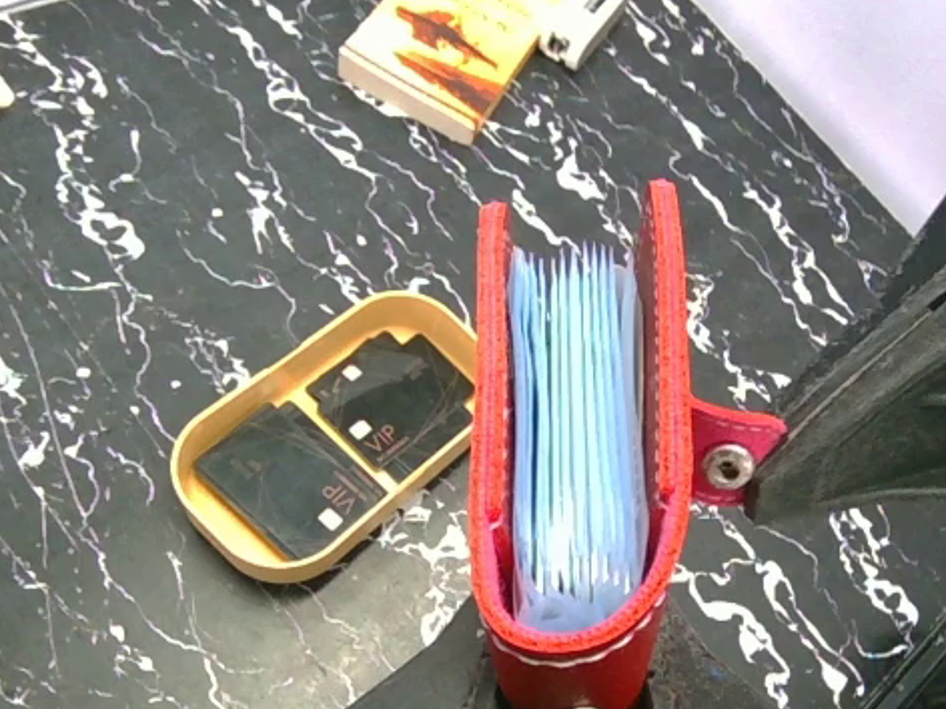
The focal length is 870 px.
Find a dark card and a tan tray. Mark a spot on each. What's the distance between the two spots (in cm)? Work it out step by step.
Dark card: pixel (285, 475), depth ≈ 48.2 cm
Tan tray: pixel (397, 313), depth ≈ 54.1 cm
Offset in the image plane ≈ 11.3 cm
Depth offset = 54.1 - 48.2 = 5.9 cm
Total distance = √(offset in the image plane² + depth offset²) = √(11.3² + 5.9²) = 12.7 cm
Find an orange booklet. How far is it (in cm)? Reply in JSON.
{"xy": [439, 49], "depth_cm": 63.4}
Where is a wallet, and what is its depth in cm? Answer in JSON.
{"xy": [568, 673], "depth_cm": 8.7}
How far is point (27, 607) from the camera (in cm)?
43.5
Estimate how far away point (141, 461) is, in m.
0.480
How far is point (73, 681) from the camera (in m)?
0.429
